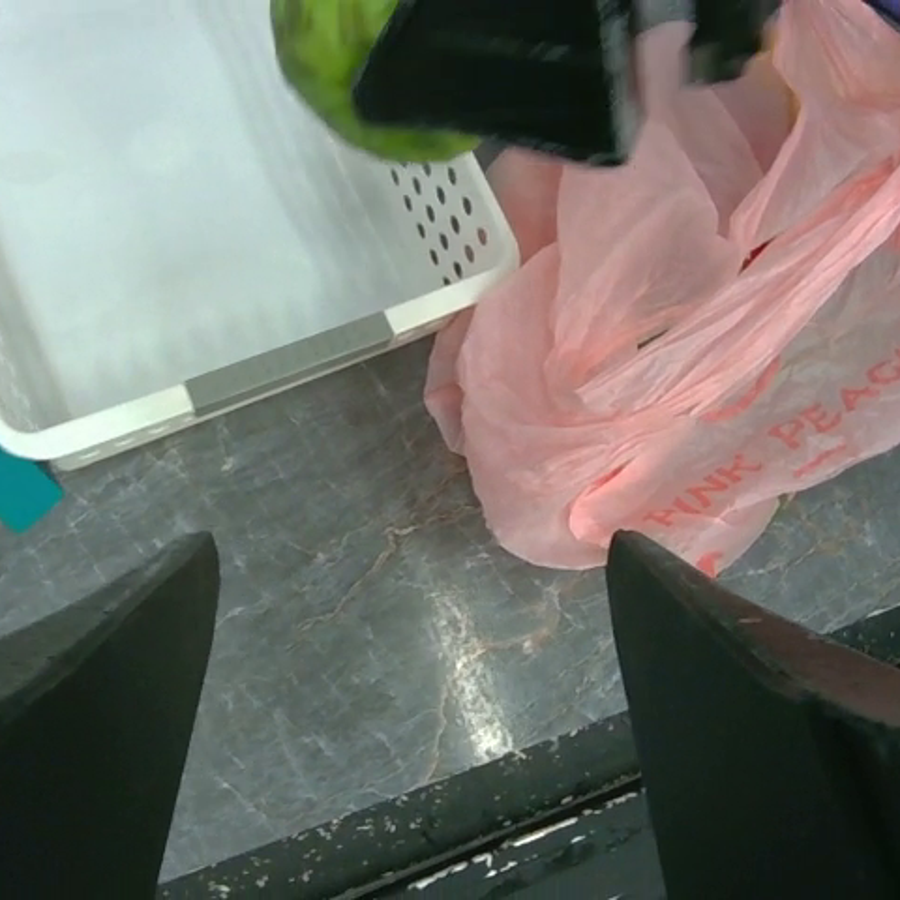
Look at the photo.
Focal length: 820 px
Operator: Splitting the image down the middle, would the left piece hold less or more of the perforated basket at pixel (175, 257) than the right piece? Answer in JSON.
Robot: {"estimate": "more"}
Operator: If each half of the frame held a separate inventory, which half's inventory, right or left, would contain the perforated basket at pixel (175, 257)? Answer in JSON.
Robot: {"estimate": "left"}
